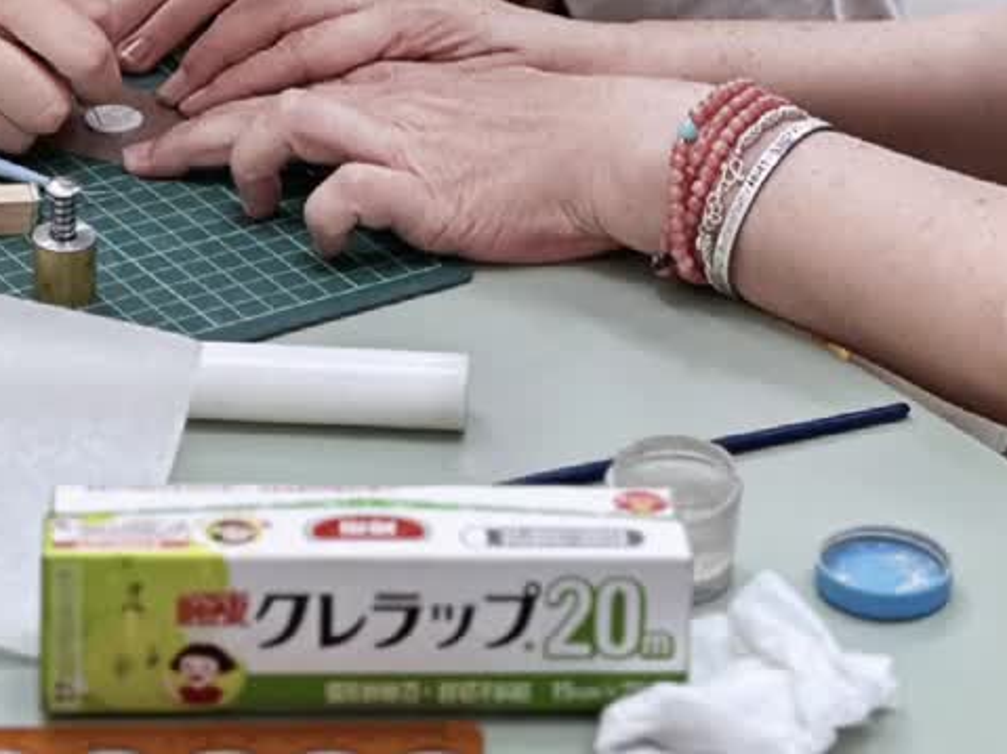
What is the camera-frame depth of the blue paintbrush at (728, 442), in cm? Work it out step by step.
Edge pixels: (521, 485), (909, 411)
Real span across the line of sight ≈ 11.9 cm
Apparent span = √((909 - 521)² + (485 - 411)²) = 395 px
Focal length ≈ 4800 px
Distance = focal length · real span / apparent span = 4800 · 11.9 / 395 = 144.6 cm
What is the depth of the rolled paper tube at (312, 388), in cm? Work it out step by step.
Edge pixels: (193, 381), (468, 395)
Real span across the line of sight ≈ 8.2 cm
Apparent span = √((468 - 193)² + (395 - 381)²) = 275 px
Distance = focal length · real span / apparent span = 4800 · 8.2 / 275 = 143.1 cm
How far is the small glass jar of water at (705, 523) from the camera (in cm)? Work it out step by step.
Edge pixels: (621, 450), (728, 590)
Real span across the line of sight ≈ 5.1 cm
Apparent span = √((728 - 621)² + (590 - 450)²) = 176 px
Distance = focal length · real span / apparent span = 4800 · 5.1 / 176 = 139.1 cm
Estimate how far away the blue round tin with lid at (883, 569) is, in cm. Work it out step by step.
Edge pixels: (813, 578), (952, 578)
Real span across the line of sight ≈ 4.0 cm
Apparent span = 952 - 813 = 139 px
Distance = focal length · real span / apparent span = 4800 · 4.0 / 139 = 138.1 cm
